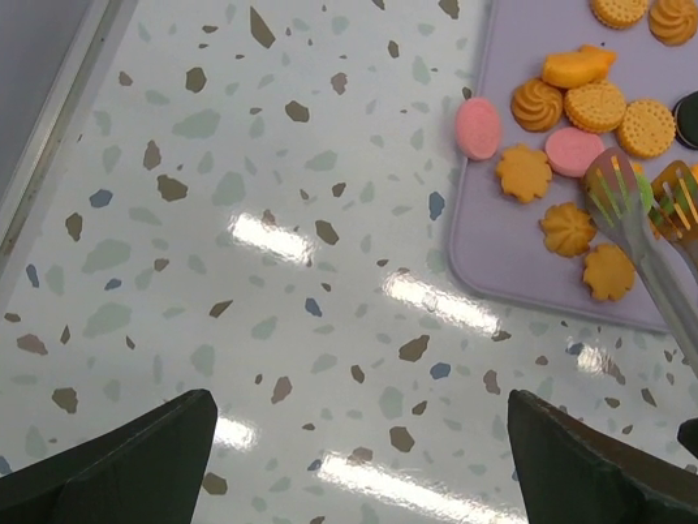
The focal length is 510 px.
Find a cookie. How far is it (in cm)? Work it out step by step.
Pixel: (597, 107)
Edge pixels: (567, 115), (624, 101)
Span in pixels = sqrt((624 - 567)^2 + (115 - 101)^2) = 59 px
Actual span: about 4.7 cm
Distance = focal length * actual span / span in pixels = 510 * 4.7 / 59 = 40.6 cm
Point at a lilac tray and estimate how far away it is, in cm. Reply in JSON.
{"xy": [509, 248], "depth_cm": 38.7}
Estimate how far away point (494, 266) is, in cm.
38.5
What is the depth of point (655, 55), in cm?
41.1
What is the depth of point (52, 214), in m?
0.347
